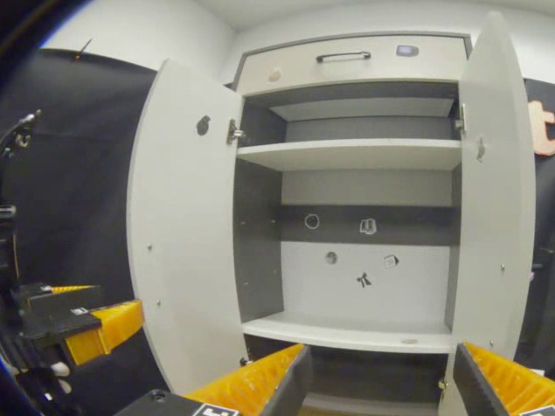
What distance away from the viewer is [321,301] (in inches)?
32.70

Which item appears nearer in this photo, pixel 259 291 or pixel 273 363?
pixel 273 363

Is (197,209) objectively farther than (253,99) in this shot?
No

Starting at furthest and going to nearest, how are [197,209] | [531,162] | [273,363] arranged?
[197,209]
[531,162]
[273,363]

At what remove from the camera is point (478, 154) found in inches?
12.07

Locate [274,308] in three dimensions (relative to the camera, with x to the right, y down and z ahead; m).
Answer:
(-0.024, 0.345, 0.818)

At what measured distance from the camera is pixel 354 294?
0.789 meters

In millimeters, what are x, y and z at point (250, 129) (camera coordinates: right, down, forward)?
(-76, -210, 656)

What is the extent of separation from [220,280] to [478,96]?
1.906 ft

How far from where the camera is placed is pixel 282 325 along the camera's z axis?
2.167 ft

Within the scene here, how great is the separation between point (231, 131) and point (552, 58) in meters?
1.450

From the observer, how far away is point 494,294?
0.215 metres

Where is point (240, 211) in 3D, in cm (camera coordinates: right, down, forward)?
(-8.6, 0.6, 65.1)

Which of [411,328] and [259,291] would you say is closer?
[411,328]

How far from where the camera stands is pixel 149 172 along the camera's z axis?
384 millimetres

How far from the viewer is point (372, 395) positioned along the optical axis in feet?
1.810

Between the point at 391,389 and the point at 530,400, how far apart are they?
2.360 feet

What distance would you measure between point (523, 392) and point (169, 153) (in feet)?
1.608

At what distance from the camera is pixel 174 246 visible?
0.441 metres

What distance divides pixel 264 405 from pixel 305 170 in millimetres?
813

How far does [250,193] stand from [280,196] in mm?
199

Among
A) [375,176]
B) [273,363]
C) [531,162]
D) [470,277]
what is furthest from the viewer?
[375,176]

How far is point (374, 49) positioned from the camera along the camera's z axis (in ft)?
1.607
